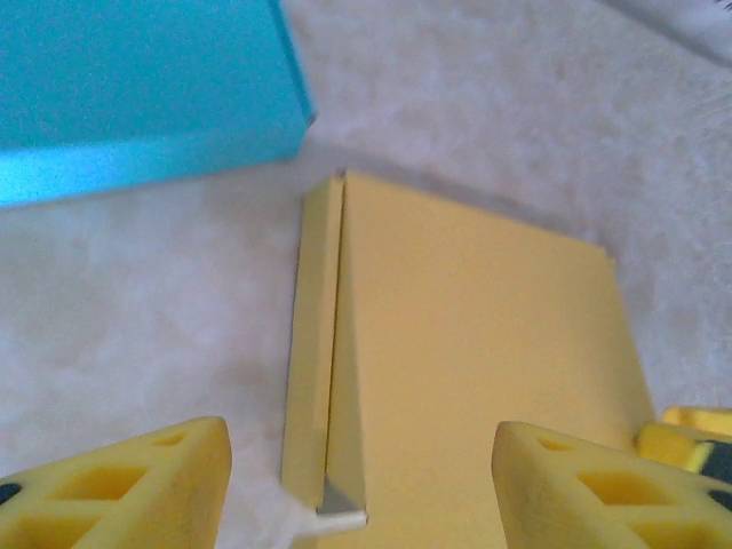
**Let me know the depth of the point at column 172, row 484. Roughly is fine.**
3 inches

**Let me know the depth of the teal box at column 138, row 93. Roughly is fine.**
6 inches

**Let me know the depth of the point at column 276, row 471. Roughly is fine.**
8 inches

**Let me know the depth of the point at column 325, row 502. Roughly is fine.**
7 inches

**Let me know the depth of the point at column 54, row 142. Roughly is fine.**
5 inches

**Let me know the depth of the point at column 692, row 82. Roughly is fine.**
19 inches

